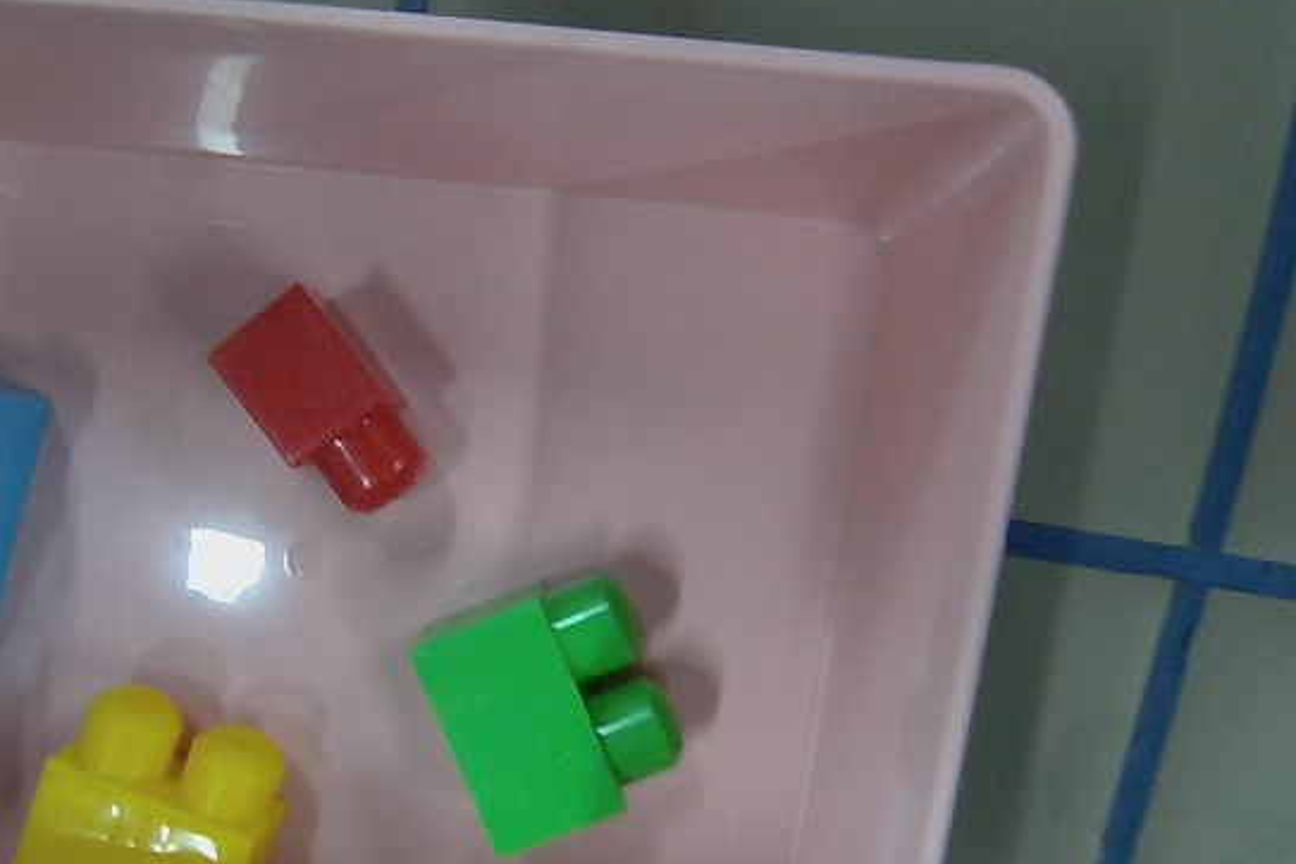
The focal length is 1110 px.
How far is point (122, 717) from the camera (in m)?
0.320
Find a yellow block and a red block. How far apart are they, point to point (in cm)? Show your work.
Yellow block: pixel (158, 846), depth: about 31.3 cm
Red block: pixel (301, 375), depth: about 29.2 cm
Difference across the image: about 13.7 cm
Depth difference = 31.3 - 29.2 = 2.1 cm
Total distance = sqrt(difference across the image^2 + depth difference^2) = sqrt(13.7^2 + 2.1^2) = 13.9 cm
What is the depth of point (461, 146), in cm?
28.1
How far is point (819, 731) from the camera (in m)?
0.328
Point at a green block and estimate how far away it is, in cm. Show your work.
Pixel: (545, 753)
Opposite edges: (509, 602), (594, 820)
Apparent span = sqrt((594 - 509)^2 + (820 - 602)^2) = 234 px
Real span: about 6.4 cm
Depth = focal length * real span / apparent span = 1110 * 6.4 / 234 = 30.4 cm
